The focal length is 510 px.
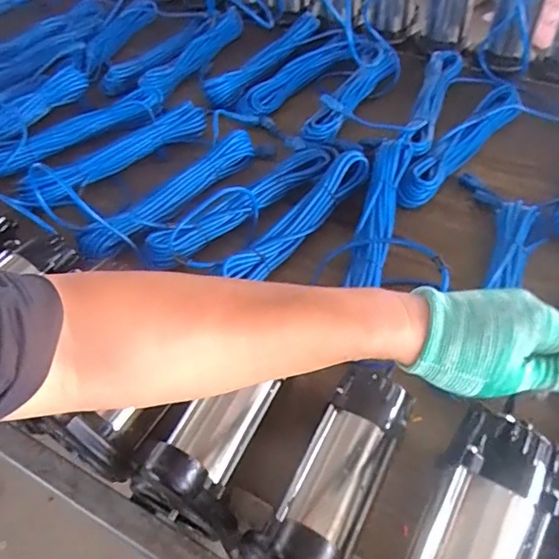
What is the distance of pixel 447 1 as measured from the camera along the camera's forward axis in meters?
1.032

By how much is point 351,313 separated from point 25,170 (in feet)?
2.707

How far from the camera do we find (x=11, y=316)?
287 mm

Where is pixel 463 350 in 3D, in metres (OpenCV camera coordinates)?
(0.117, 0.045, 0.325)

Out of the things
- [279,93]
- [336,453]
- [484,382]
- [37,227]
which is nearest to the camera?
[484,382]

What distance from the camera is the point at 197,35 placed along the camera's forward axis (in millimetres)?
1169

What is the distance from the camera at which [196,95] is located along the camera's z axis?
109.2 cm

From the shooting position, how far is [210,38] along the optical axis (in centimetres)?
116.9

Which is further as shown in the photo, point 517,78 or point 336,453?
point 517,78

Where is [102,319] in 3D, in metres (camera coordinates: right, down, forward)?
(-0.118, 0.026, 0.337)

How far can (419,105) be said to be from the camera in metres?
0.955

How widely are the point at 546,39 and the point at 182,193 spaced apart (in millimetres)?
774

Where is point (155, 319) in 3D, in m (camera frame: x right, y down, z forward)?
(-0.083, 0.027, 0.341)

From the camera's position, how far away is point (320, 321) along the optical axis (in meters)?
0.332

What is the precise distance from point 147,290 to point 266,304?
0.083 metres

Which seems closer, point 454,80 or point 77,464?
point 77,464

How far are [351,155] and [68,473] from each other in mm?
609

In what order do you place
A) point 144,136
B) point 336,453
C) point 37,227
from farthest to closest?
point 144,136 > point 37,227 > point 336,453

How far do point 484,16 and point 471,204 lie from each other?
0.458 metres

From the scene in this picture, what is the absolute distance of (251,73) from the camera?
1.056 metres

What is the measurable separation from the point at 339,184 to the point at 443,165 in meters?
0.189

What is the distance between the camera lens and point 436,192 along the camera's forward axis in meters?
0.846

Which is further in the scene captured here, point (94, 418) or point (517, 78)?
point (517, 78)
